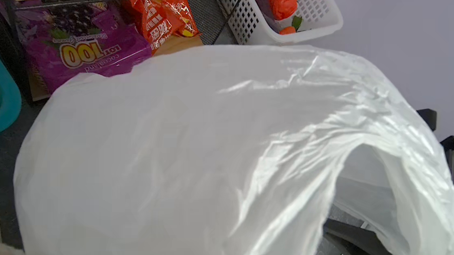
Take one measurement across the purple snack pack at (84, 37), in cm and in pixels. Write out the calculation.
Actual size ≈ 13.3 cm
Edges: (26, 54), (132, 25)
Apparent size = √((132 − 26)² + (54 − 25)²) = 110 px
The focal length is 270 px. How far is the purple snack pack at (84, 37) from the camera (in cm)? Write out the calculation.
Depth = focal length × actual size / apparent size = 270 × 13.3 / 110 = 32.6 cm
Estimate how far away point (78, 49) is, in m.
0.327
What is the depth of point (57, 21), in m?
0.320
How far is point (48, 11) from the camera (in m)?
0.320
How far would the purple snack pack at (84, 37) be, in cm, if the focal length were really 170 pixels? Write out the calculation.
Depth = focal length × actual size / apparent size = 170 × 13.3 / 110 = 20.6 cm
